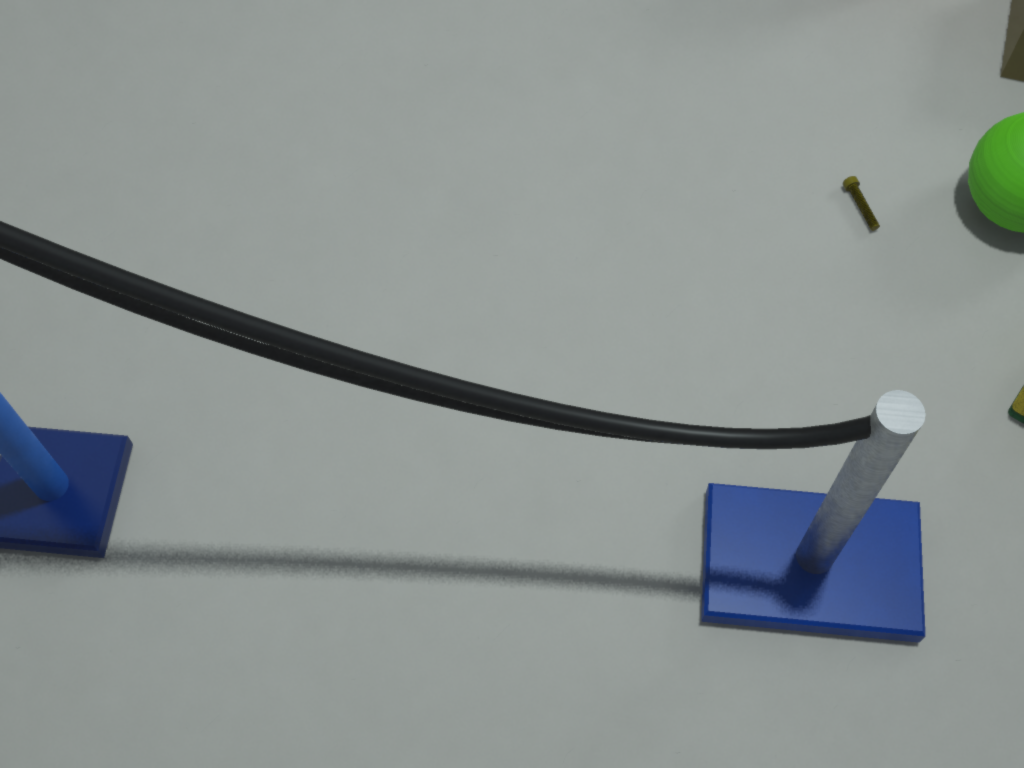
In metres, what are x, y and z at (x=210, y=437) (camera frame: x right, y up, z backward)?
(-0.166, -0.029, -0.719)

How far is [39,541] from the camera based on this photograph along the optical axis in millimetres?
677

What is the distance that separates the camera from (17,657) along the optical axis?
664 mm

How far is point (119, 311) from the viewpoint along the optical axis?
29.75 inches

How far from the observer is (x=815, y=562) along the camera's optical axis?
0.652 metres

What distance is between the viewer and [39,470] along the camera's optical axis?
657 mm

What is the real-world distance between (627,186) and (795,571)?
0.260m

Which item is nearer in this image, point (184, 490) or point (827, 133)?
point (184, 490)

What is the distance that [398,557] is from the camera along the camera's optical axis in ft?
2.254

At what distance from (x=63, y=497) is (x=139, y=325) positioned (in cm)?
11.5

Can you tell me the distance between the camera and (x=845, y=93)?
0.824m

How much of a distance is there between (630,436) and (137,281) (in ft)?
0.688

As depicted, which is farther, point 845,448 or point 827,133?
point 827,133

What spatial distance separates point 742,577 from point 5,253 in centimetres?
38.5

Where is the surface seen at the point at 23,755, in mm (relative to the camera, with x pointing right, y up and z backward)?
(-240, -182, -642)

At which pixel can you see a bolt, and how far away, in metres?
[860, 201], 0.778 metres

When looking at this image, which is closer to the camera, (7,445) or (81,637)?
(7,445)

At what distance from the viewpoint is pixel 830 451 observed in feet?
2.338
